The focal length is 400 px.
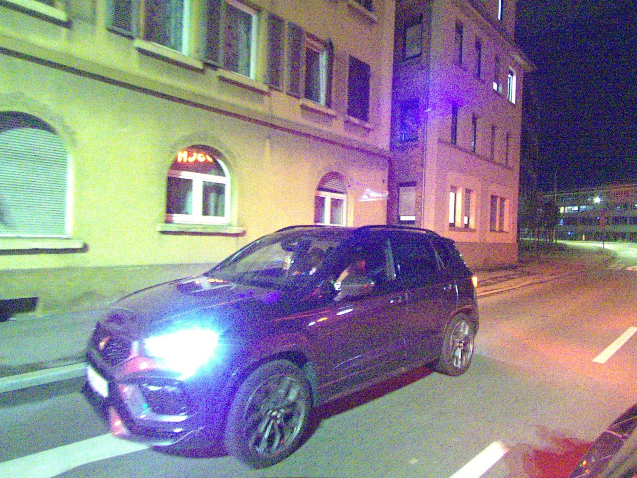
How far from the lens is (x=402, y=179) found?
616 inches

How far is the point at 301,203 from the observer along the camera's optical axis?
9.86 meters

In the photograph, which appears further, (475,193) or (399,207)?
(475,193)

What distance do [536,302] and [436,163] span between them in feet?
22.2

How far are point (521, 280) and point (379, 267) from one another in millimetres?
11088

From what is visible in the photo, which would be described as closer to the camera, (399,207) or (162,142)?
(162,142)

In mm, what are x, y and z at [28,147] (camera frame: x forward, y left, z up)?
(5859, 4467, 1361)

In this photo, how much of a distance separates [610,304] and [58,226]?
11381 millimetres

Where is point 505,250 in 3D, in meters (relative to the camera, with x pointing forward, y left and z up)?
(19.66, -9.04, -0.52)

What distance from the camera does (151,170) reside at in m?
7.05

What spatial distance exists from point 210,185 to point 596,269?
59.8 ft

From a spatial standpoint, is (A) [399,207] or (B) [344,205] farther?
(A) [399,207]

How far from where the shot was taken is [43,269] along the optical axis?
231 inches

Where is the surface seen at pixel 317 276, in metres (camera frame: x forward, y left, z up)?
(4.67, 0.02, -0.43)

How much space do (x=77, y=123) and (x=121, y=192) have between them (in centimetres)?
122

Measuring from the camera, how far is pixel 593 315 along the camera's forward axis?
794cm

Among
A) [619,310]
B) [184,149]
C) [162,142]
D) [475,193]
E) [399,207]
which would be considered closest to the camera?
[162,142]

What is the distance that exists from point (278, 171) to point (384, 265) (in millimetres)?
5794

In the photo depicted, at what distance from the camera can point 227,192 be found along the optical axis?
28.2ft

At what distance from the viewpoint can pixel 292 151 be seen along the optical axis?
31.3 ft

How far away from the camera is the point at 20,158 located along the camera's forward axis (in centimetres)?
580

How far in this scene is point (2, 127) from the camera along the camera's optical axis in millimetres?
5615

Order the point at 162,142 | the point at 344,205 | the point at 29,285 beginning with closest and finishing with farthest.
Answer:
the point at 29,285 < the point at 162,142 < the point at 344,205
